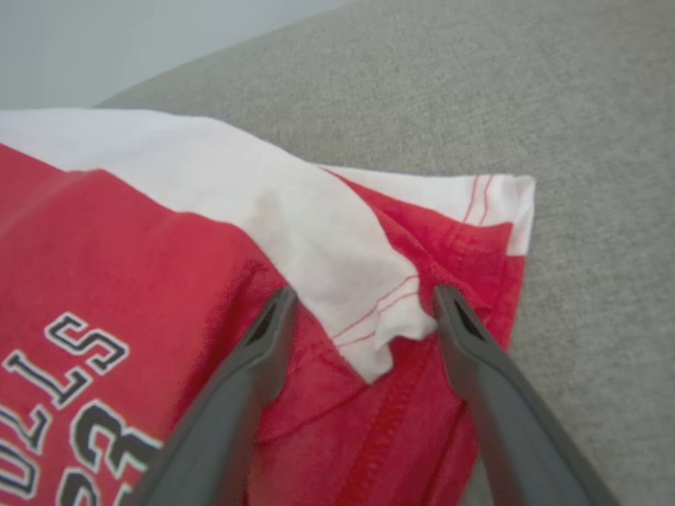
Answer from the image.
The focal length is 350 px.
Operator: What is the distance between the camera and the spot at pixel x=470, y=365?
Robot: 7.2 cm
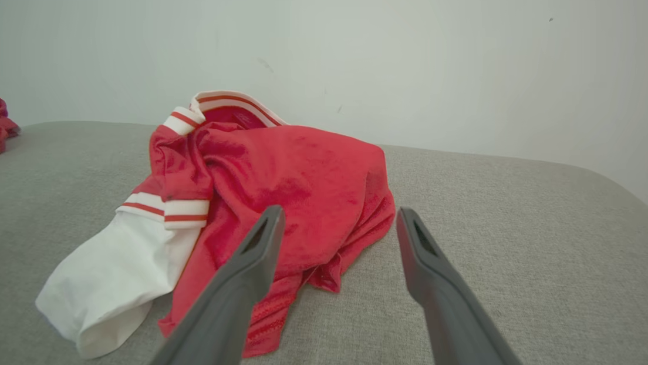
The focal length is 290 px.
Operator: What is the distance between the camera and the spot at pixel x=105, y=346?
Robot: 17.5 cm
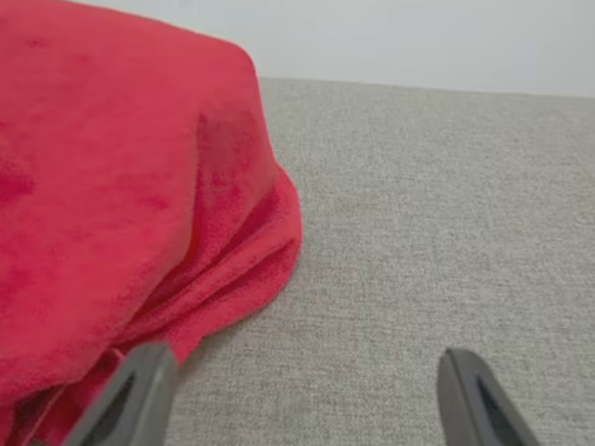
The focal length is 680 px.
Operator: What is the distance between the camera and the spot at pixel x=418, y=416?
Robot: 18.0 cm
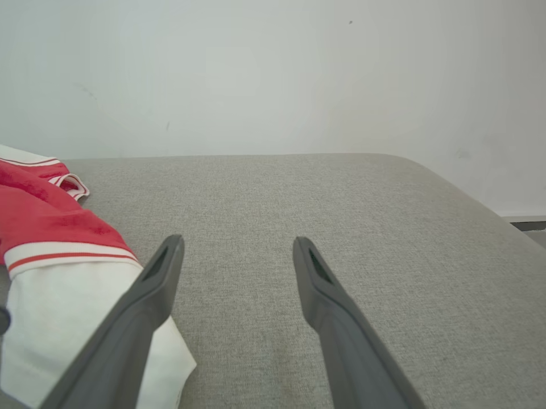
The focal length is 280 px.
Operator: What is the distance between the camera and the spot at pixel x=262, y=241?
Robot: 25.1 cm
